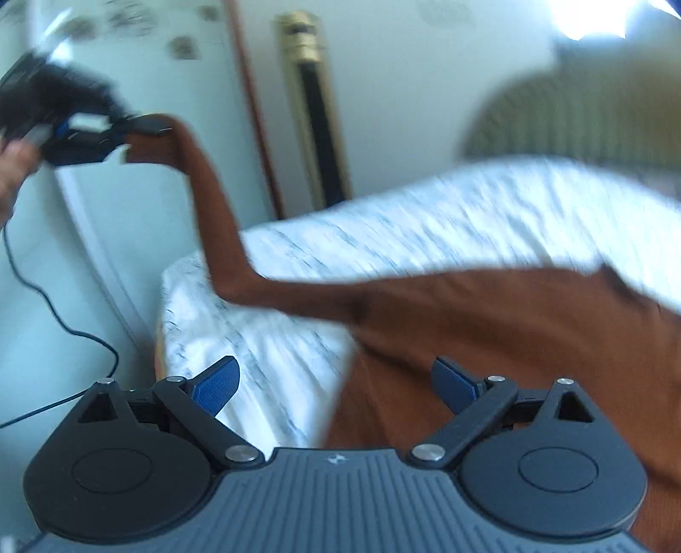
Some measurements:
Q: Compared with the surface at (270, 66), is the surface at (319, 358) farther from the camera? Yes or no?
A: No
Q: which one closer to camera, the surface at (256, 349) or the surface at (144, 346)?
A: The surface at (256, 349)
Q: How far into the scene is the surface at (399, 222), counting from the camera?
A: 46.6 centimeters
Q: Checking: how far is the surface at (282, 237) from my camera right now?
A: 47.9 centimeters
